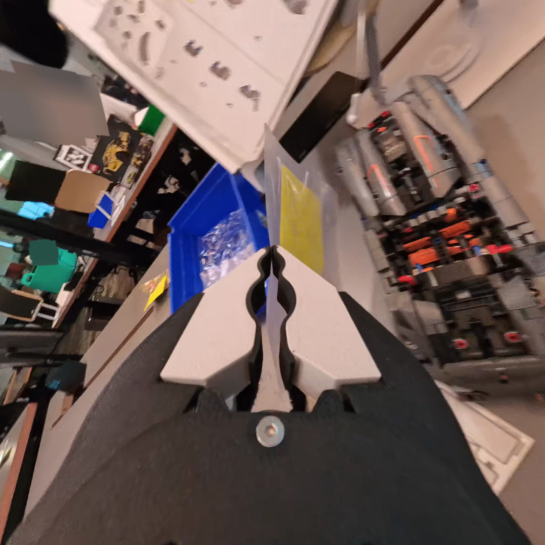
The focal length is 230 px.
- the spot at x=459, y=243 distance to camera (cm): 20.7
- the table at pixel x=354, y=265 camera depth (cm): 31.2
- the spot at x=388, y=218 depth from viewpoint (cm): 24.7
- the spot at x=241, y=419 depth estimate (cm): 5.1
- the spot at x=542, y=435 camera distance (cm): 17.3
- further back: the spot at x=354, y=193 or the spot at x=296, y=181: spot at x=354, y=193
- the spot at x=460, y=309 z distance from camera (cm): 19.5
